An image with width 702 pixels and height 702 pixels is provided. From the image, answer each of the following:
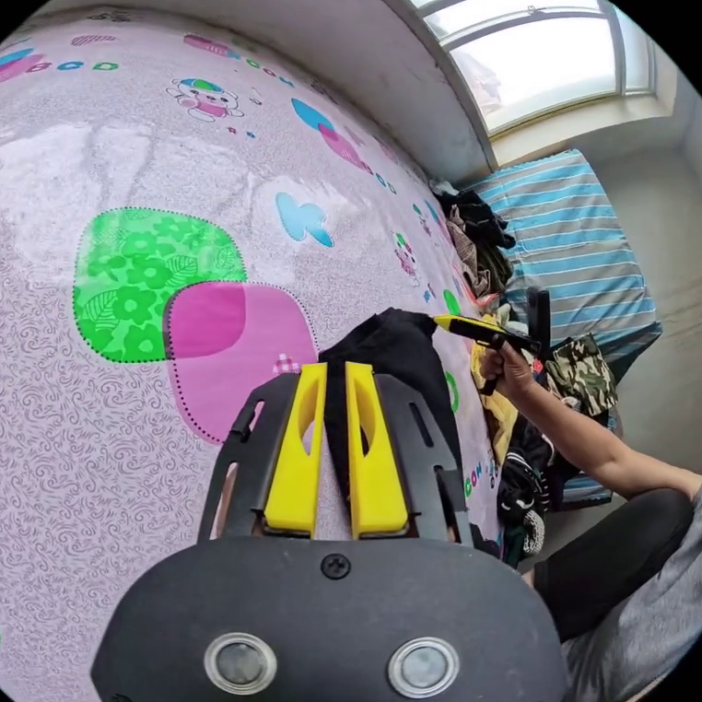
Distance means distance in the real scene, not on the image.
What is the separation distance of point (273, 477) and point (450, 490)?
2.09 inches

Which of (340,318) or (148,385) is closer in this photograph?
(148,385)

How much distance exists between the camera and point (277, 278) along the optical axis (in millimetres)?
216

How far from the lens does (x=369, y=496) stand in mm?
65

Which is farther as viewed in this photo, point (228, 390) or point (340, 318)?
point (340, 318)

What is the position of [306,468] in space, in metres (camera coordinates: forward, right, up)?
(0.072, -0.013, -0.035)

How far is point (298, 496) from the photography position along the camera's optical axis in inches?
2.51

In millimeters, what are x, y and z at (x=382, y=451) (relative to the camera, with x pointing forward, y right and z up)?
(79, 11, -32)

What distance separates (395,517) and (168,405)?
130mm

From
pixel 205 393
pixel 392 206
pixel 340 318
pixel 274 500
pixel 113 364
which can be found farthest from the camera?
pixel 392 206

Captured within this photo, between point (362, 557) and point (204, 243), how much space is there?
0.209 metres

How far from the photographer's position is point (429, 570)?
4.2 centimetres

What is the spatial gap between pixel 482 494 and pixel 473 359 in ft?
1.084

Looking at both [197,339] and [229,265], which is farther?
[229,265]

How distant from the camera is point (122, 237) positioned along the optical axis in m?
0.118

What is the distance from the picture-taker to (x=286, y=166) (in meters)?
0.281

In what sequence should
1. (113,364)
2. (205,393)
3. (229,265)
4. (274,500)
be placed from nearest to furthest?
(274,500) → (113,364) → (205,393) → (229,265)

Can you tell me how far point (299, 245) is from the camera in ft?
0.829

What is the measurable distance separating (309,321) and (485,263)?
991 mm

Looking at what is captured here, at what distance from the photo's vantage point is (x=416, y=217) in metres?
0.658

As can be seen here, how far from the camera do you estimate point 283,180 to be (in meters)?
0.266

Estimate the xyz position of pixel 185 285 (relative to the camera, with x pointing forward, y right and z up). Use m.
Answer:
(0.149, -0.109, 0.046)

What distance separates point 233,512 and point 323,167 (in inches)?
17.69
